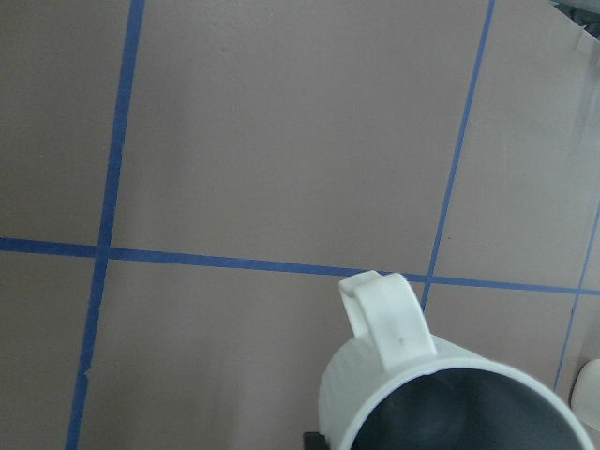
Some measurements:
the spot at (x=290, y=405) distance from lens = 19.0 inches.
camera range to the spot at (x=557, y=94) = 25.4 inches.
measured depth of the spot at (x=255, y=20) = 15.3 inches.
the spot at (x=144, y=348) distance from viewpoint = 15.2 inches.
